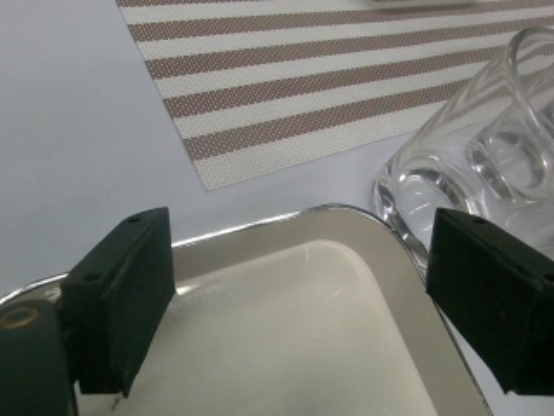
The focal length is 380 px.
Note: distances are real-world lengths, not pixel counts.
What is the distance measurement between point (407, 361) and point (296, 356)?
4.7 cm

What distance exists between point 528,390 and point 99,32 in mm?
199

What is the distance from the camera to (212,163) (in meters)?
0.161

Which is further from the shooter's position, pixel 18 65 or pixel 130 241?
pixel 18 65

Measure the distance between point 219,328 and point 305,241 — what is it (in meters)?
0.047

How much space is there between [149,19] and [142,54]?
23 mm

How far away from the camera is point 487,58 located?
283 mm

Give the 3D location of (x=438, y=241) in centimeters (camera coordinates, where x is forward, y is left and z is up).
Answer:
(9.8, -4.2, -0.9)

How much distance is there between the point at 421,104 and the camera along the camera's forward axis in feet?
0.757

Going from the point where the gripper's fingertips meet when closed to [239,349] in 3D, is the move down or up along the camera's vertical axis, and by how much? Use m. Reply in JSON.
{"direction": "down", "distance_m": 0.043}

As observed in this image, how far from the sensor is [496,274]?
0.256ft

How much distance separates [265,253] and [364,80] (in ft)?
0.433

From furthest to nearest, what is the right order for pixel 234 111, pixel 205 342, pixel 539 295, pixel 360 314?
pixel 234 111
pixel 360 314
pixel 205 342
pixel 539 295

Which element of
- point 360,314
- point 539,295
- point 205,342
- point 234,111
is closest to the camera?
point 539,295

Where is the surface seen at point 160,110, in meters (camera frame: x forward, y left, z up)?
(0.163, 0.052, 0.043)

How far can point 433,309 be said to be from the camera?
0.462 ft

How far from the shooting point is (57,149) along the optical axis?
0.456 feet

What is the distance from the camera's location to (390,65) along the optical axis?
0.777ft

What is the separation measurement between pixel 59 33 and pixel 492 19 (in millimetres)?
323

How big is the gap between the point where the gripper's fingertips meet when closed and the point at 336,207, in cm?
3.4

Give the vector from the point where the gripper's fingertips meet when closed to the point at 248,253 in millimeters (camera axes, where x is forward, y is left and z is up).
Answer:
(26, 17, -11)

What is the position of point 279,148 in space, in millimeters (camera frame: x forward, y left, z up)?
(178, -1, 28)

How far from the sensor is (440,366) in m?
0.141

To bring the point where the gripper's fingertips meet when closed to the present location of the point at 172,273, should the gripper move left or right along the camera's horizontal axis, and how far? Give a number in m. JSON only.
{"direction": "left", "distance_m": 0.034}

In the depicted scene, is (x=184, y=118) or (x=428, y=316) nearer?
(x=428, y=316)

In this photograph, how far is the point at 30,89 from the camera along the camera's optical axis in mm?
145

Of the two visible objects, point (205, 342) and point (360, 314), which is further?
point (360, 314)
